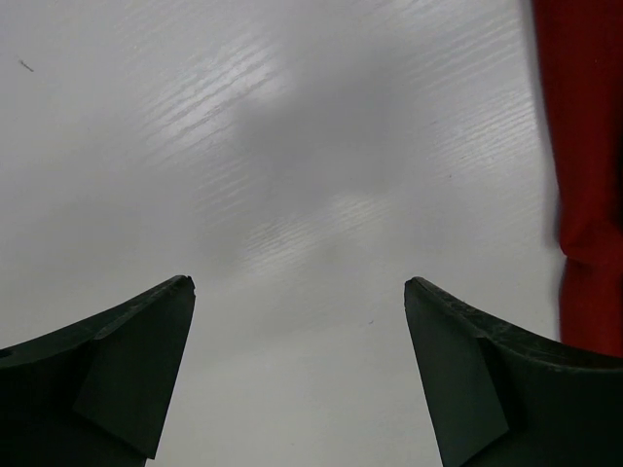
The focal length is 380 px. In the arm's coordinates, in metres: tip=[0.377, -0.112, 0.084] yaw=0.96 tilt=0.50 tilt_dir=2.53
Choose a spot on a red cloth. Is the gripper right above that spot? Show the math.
Red cloth: pixel (578, 31)
Going straight down, the gripper lands at: (303, 222)
Error right in the image ≈ 0.126 m
Error up in the image ≈ 0.092 m
Image right, in the arm's axes = (cos(yaw), sin(yaw)) = (cos(0.96), sin(0.96)) = (0.574, 0.819)
Image up, in the arm's axes = (-sin(yaw), cos(yaw)) = (-0.819, 0.574)
Move = error right * image right + error up * image up = 0.126 * (0.574, 0.819) + 0.092 * (-0.819, 0.574) = (-0.003, 0.156) m
Goal = tip + move = (0.377, -0.112) + (-0.003, 0.156) = (0.374, 0.044) m
Distance to move = sqrt((-0.003)^2 + 0.156^2) = 0.156 m
Lined up (within 0.02 m)? 0.156 >= 0.02, so no
